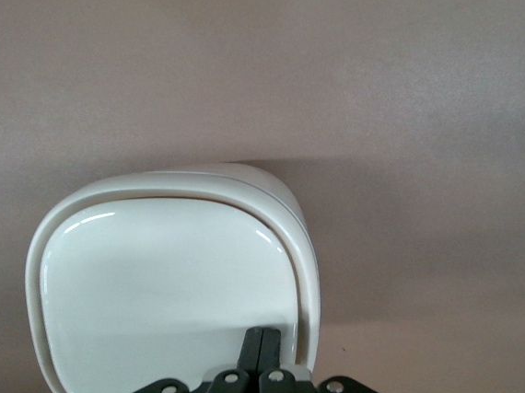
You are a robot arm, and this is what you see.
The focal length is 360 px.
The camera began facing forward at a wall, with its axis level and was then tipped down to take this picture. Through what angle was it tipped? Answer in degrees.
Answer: 79
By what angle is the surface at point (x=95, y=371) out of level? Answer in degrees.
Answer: 3
